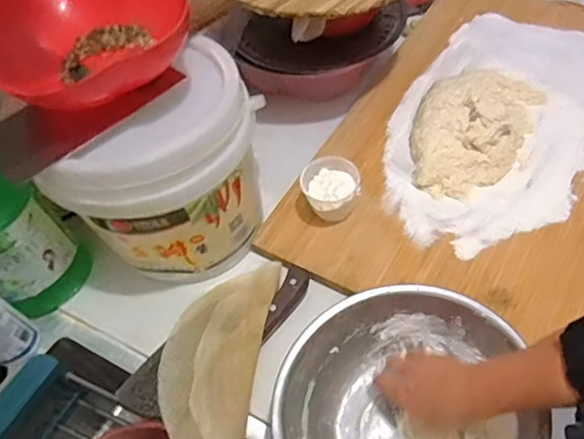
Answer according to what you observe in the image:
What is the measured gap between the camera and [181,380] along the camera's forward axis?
619mm

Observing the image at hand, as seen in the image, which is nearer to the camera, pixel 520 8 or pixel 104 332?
pixel 104 332

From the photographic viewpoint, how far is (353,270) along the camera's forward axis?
67.2 cm

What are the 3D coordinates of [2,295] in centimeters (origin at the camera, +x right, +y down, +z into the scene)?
(-32.4, 9.2, 68.1)

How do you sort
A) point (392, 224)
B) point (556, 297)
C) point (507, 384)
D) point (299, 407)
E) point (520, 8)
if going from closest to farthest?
point (507, 384)
point (299, 407)
point (556, 297)
point (392, 224)
point (520, 8)

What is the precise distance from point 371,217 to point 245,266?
7.04 inches

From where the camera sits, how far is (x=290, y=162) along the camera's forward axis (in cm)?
86.6

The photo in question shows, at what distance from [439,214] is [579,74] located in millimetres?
382

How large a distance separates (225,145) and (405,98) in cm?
37.0

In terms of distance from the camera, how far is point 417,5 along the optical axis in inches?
39.48

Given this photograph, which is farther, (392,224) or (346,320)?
(392,224)

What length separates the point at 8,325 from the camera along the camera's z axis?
659 millimetres

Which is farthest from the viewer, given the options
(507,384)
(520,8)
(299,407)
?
(520,8)

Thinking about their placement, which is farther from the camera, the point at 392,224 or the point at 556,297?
the point at 392,224

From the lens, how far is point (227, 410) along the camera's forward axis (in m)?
0.587

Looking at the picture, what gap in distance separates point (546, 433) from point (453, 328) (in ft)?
0.517

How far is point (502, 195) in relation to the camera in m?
0.711

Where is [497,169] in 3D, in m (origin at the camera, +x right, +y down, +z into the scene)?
(0.284, -0.070, 0.716)

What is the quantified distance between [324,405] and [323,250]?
0.201m

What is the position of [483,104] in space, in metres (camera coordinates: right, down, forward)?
(0.271, -0.161, 0.742)

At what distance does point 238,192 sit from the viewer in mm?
637

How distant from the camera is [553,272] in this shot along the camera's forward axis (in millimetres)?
626

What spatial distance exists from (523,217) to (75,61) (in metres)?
0.560
